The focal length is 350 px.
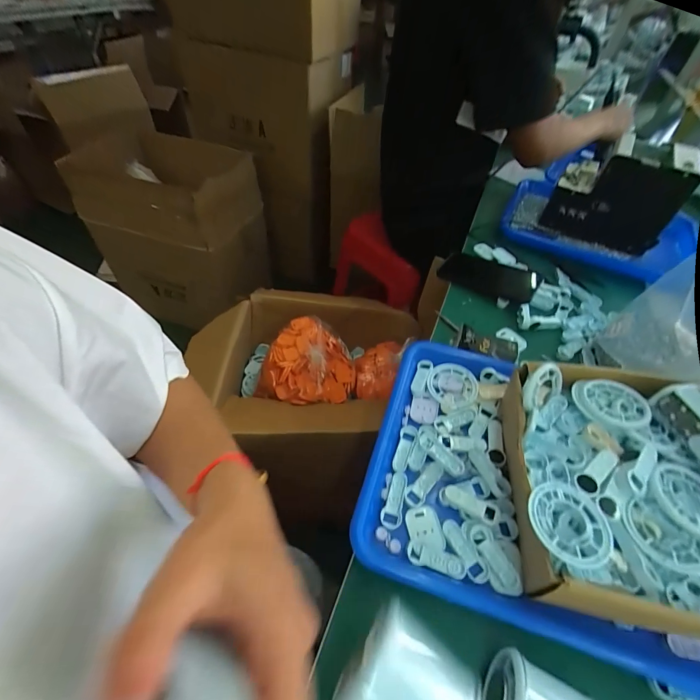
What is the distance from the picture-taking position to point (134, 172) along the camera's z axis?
3.630ft

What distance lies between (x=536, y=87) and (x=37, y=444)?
0.996 metres

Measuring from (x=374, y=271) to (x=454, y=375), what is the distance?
2.241 feet

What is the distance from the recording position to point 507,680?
0.222 metres

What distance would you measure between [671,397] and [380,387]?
49.6cm

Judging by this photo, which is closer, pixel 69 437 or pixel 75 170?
pixel 69 437

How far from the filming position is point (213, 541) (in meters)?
0.160

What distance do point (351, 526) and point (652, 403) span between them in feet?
0.945

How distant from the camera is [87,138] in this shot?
153.4cm

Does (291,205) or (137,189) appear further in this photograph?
(291,205)

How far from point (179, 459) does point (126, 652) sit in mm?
152

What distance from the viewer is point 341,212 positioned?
1.782 m

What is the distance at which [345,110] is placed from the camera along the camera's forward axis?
1111 millimetres

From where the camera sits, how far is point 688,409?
281 millimetres

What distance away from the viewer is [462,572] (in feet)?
0.933

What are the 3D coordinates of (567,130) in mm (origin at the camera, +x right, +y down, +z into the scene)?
(378, -381, 593)

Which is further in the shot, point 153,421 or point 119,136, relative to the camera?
point 119,136

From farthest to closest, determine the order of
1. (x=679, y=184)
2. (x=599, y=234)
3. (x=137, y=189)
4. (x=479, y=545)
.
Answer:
(x=137, y=189)
(x=599, y=234)
(x=679, y=184)
(x=479, y=545)

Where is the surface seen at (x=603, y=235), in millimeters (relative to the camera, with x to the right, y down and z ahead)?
(444, -200, 596)

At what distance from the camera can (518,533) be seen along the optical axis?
0.303 m

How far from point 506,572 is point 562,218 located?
0.588 m

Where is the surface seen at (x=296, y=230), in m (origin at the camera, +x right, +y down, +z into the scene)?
(-0.214, -0.481, 1.403)

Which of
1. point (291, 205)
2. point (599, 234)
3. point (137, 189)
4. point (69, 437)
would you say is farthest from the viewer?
point (291, 205)
